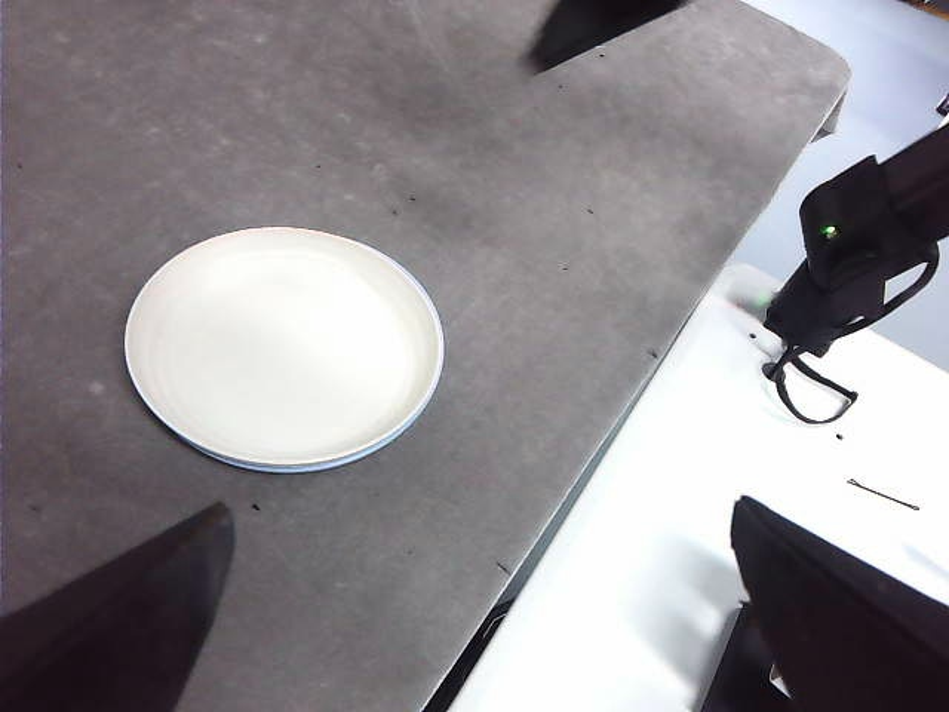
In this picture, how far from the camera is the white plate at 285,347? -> Along the camera's viewing axis, the white plate at 285,347 is 48.6 cm out.
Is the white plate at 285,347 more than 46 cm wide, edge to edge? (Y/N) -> N.
